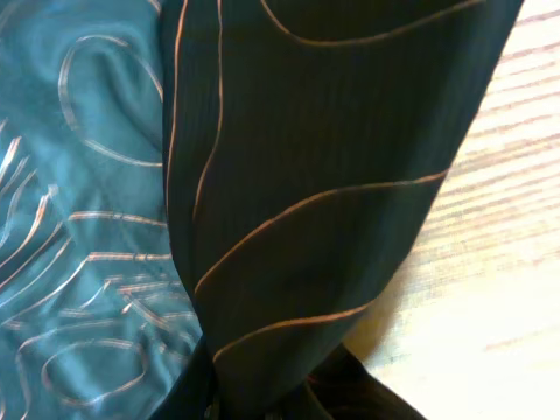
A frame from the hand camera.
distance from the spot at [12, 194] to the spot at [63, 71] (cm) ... 5.6
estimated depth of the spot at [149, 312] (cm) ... 16.5
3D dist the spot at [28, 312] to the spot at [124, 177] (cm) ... 8.8
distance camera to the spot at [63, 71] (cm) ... 12.7
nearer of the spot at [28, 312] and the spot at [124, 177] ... spot at [124, 177]
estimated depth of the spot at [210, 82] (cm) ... 12.5
